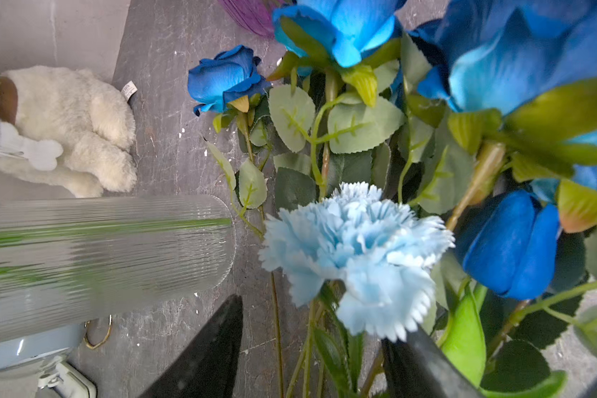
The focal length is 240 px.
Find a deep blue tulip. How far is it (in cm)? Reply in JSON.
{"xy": [225, 77], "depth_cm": 19.4}
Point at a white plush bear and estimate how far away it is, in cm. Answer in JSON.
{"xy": [58, 105], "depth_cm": 27.8}
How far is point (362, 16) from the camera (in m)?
0.097
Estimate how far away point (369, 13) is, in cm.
9.7
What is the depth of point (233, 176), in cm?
20.5
